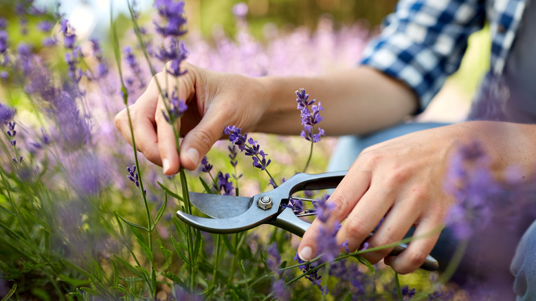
### How far from the camera would you say the pruning shears is?
39 cm

### So how far away from us is the spot at (x=376, y=219) in this picture?
36 cm

### Give an estimate of the distance between the pruning shears at pixel (x=267, y=210) and the spot at (x=376, y=219).
8 cm

### Depth reading at the spot at (x=424, y=187)?
37 cm

